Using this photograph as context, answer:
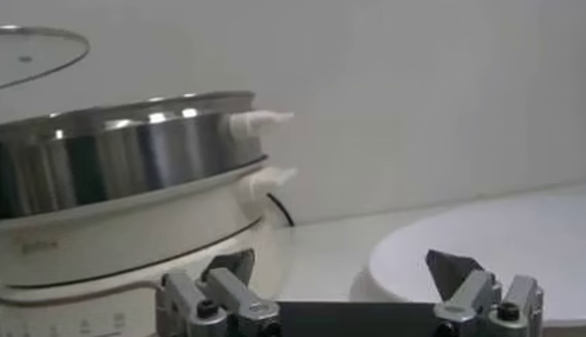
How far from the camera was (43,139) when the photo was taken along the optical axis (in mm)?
360

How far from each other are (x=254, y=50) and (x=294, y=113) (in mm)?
124

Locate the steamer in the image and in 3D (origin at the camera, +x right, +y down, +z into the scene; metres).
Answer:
(107,174), at (-0.144, 0.004, 0.367)

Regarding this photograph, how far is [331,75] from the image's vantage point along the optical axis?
2.466ft

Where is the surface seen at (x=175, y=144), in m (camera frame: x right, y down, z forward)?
(-0.097, -0.020, 0.386)

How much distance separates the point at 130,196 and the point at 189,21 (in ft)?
1.615

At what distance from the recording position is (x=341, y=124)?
0.763 metres

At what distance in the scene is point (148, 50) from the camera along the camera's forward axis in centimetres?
80.4

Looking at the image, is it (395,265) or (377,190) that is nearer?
(395,265)

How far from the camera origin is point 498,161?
2.388 ft

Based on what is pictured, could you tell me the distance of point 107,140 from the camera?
365mm

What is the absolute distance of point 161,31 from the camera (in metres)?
0.793

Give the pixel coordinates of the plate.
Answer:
[581,255]

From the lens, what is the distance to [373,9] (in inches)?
28.38

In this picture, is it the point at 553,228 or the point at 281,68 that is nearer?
the point at 553,228

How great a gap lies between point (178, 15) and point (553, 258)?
66.5 centimetres

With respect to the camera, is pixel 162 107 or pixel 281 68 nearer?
pixel 162 107

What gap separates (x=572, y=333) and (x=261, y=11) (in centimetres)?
63.0

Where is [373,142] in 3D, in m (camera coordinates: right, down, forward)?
(0.134, -0.044, 0.759)
